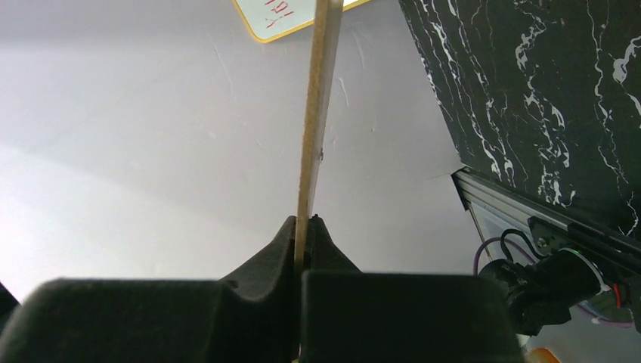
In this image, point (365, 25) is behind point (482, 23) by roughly 22.0 cm.
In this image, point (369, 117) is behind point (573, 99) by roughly 33.7 cm.
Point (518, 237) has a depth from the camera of 55.6 cm.
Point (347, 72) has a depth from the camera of 62.5 cm.
